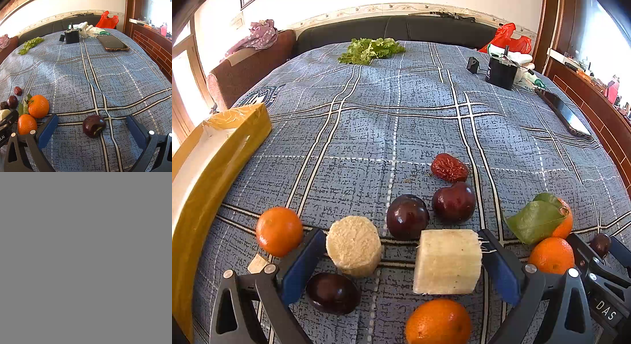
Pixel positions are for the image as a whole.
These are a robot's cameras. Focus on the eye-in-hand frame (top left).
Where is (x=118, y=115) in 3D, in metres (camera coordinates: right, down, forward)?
(0.043, 0.040, 0.097)

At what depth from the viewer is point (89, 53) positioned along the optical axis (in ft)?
0.707

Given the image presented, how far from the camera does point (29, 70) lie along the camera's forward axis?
0.201 metres

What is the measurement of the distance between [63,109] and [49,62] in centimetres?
12.4

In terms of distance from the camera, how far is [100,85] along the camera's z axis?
5.37 inches

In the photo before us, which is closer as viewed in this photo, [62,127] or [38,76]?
[62,127]

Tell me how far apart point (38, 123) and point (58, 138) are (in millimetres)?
43

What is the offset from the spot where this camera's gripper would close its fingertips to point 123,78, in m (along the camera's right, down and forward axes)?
(0.057, -0.060, 0.012)

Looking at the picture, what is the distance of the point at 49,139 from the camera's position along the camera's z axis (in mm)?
71

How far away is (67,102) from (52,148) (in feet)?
0.246

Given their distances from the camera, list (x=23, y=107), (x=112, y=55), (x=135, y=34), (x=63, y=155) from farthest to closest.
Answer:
(x=135, y=34) > (x=112, y=55) > (x=23, y=107) > (x=63, y=155)

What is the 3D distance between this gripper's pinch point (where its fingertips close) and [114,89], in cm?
5.4

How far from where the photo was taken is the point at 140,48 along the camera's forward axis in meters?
0.229

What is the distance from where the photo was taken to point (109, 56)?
195 millimetres

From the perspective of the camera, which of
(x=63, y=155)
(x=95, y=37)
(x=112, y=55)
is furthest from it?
(x=95, y=37)

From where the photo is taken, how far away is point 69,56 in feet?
0.701

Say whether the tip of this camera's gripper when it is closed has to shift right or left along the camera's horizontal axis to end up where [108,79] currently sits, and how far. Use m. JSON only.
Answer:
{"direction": "right", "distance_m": 0.029}

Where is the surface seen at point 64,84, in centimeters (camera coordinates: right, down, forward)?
(-3.8, -0.3, 14.0)

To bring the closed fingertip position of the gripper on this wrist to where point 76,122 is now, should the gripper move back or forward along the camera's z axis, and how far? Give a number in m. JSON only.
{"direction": "back", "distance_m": 0.023}

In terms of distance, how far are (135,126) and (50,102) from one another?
0.429 feet

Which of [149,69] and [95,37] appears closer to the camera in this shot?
[149,69]

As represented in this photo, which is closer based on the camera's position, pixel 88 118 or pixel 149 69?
pixel 88 118

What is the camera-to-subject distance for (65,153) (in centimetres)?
7.5

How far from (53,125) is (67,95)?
0.187 feet

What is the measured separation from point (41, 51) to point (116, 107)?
324mm

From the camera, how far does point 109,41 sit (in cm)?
24.6

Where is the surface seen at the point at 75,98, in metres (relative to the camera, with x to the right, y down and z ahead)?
(-0.017, 0.020, 0.124)
